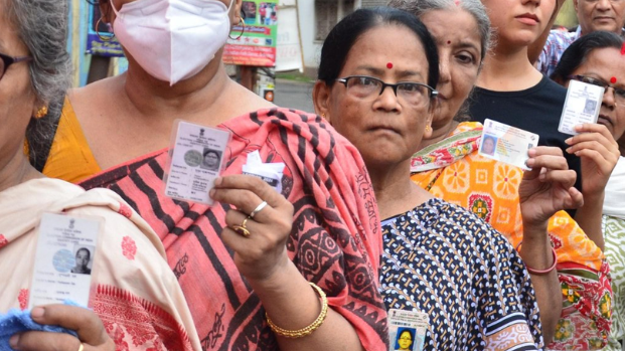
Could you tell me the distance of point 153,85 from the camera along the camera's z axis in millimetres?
2090

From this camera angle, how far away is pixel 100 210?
5.24 ft

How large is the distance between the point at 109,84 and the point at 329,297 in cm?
68

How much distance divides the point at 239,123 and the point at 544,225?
1.05 meters

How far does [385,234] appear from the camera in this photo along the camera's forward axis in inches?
90.6

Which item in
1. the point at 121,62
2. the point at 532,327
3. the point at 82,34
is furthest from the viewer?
the point at 121,62

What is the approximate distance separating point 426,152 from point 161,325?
54.0 inches

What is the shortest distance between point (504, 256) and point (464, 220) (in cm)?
13

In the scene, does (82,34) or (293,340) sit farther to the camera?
(82,34)

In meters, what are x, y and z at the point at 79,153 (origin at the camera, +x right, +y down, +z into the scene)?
(-0.44, -0.04, 2.01)

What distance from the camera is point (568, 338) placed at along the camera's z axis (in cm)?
292

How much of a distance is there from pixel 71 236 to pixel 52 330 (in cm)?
12

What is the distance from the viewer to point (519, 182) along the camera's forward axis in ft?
8.90

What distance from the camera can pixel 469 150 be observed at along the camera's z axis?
9.16 feet

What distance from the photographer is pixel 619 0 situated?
4.55 meters

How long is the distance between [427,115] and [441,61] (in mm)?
395

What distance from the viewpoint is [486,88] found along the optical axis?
334 cm

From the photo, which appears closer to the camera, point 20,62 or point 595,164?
point 20,62

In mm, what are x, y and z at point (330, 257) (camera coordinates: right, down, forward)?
(33, 147, 1840)

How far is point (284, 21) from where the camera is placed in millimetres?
12935

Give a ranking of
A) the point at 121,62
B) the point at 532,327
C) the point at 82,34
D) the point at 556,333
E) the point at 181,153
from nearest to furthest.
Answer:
the point at 181,153 < the point at 532,327 < the point at 556,333 < the point at 82,34 < the point at 121,62

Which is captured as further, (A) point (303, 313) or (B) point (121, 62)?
(B) point (121, 62)

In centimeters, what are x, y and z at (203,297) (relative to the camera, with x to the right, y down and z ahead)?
(-18, 21, 175)
